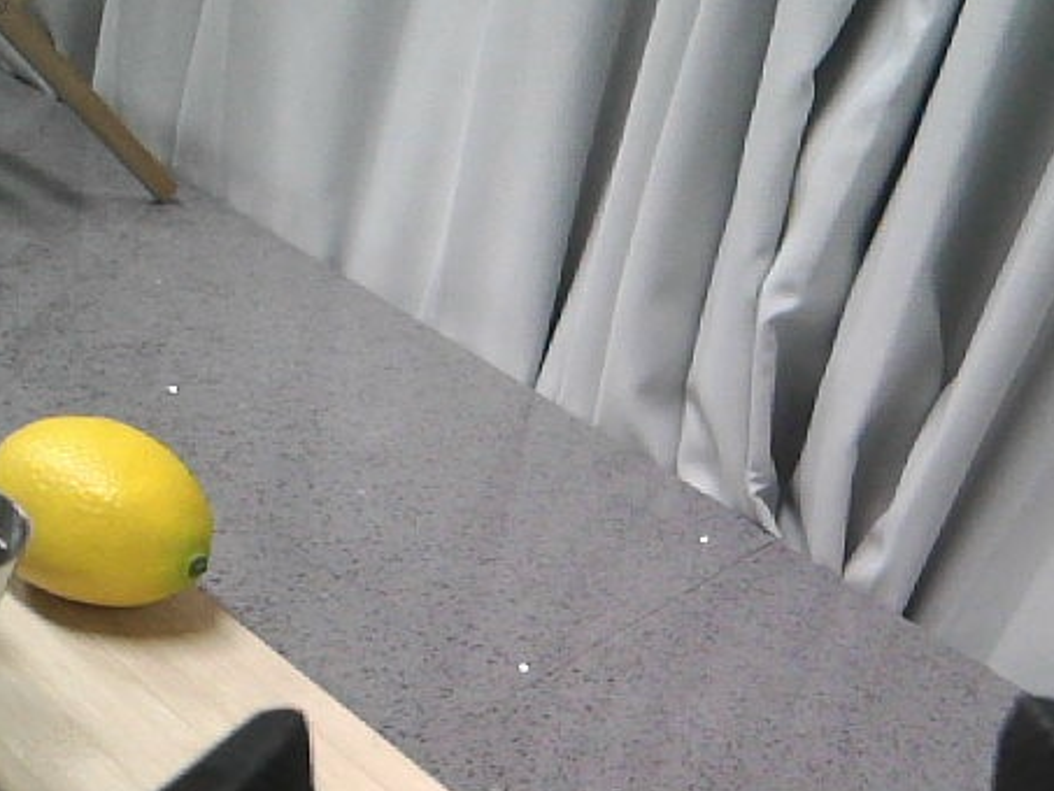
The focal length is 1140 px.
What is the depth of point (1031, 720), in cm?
10.7
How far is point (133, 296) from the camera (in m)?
0.706
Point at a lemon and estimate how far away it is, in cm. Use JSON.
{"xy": [117, 508], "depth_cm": 39.9}
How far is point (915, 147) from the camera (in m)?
0.583
